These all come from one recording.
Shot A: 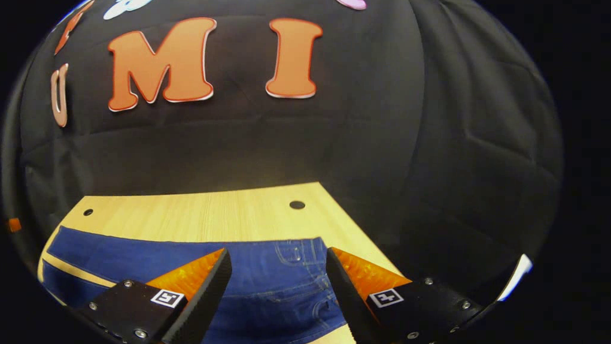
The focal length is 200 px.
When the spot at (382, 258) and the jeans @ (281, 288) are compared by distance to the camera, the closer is the jeans @ (281, 288).
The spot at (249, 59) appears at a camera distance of 423mm.
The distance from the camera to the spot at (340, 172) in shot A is 795mm.
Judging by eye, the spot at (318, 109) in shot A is 599mm from the camera.
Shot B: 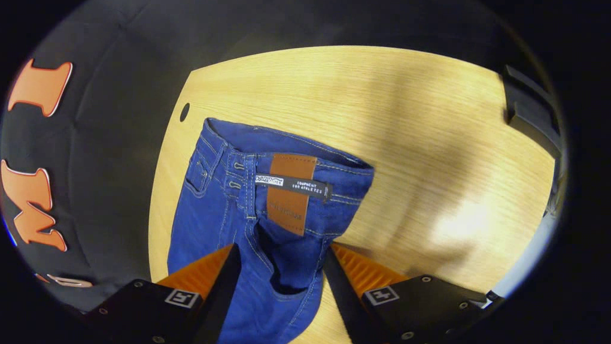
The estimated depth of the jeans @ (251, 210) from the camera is 152mm.
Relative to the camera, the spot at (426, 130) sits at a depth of 114mm.
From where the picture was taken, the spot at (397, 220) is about 118mm away.
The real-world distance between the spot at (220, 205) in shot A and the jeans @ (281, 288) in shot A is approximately 380mm.
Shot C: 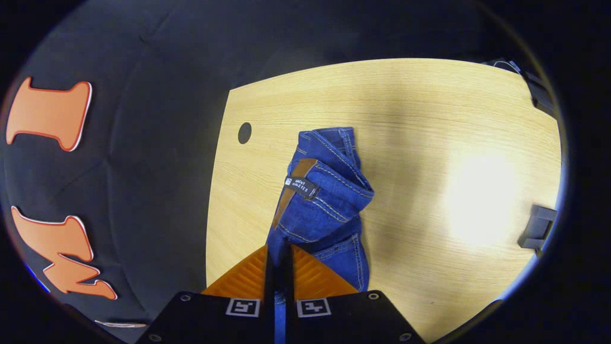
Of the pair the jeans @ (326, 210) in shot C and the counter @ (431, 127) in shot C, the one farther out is the counter.
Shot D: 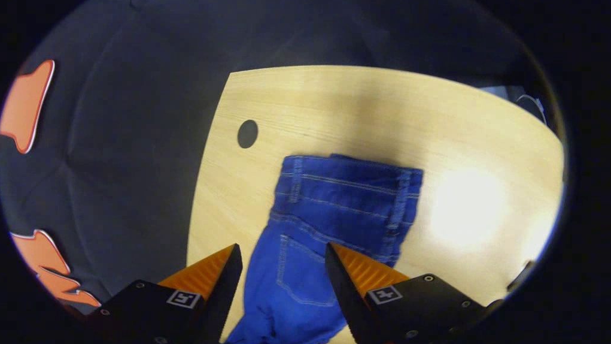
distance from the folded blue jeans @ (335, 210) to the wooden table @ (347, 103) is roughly 142mm
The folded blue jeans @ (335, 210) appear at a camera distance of 205mm.
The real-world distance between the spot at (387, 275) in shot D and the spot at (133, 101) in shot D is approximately 390mm.
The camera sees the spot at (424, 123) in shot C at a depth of 188mm.
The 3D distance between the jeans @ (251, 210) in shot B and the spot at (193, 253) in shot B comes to 199mm.
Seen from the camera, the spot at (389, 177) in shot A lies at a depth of 755mm.
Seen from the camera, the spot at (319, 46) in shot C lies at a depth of 505mm.
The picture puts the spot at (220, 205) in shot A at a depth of 575mm.
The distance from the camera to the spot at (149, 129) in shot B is 406mm.
